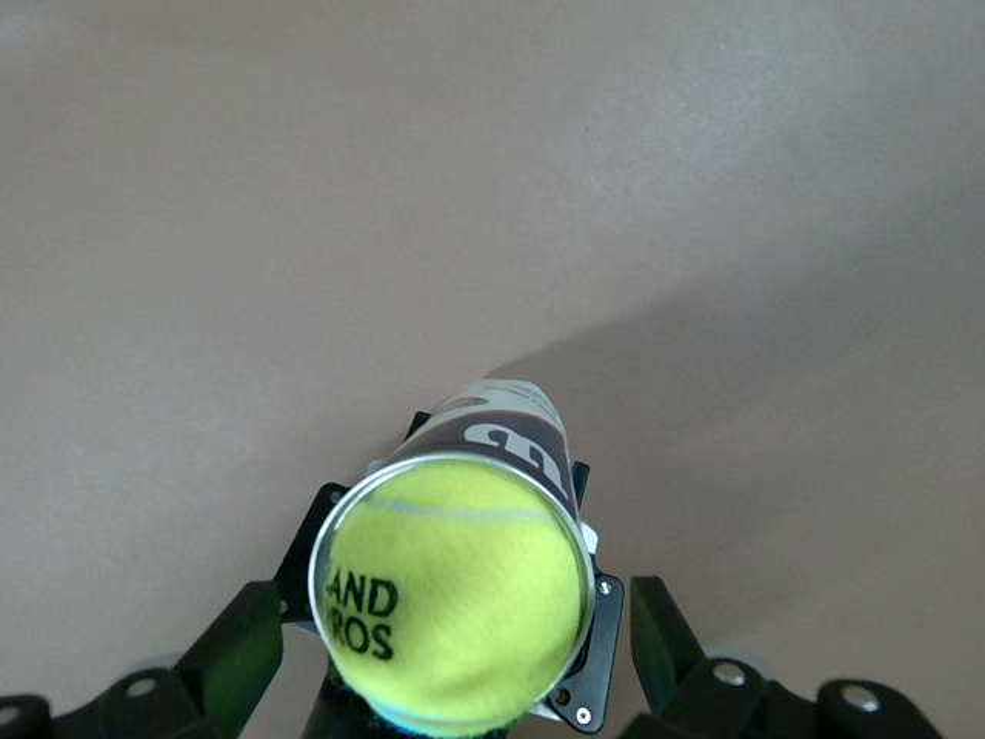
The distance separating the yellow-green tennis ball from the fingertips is 1.0 inches.
